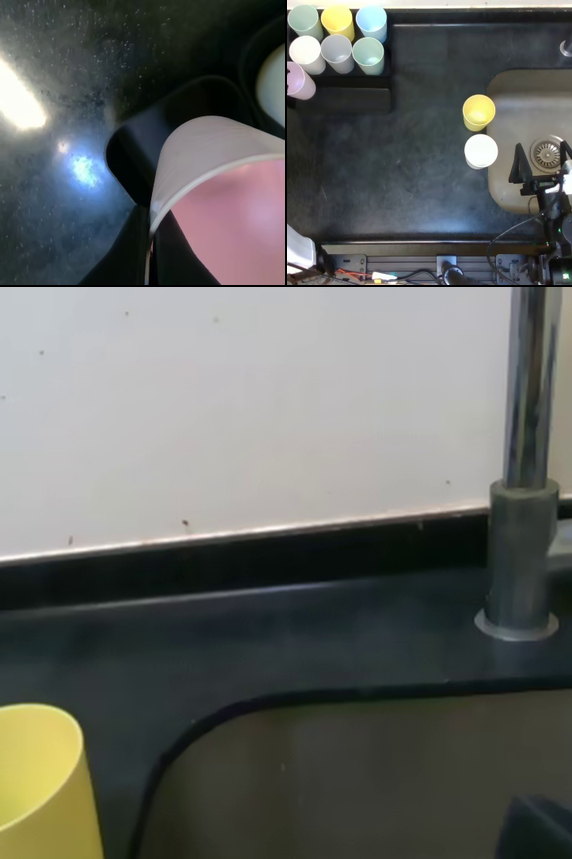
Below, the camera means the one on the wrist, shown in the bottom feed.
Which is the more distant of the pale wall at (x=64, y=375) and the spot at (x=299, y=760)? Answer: pale wall at (x=64, y=375)
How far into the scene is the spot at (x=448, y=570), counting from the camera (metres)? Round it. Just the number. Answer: 0.50
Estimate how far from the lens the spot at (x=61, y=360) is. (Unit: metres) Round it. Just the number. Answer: 0.45
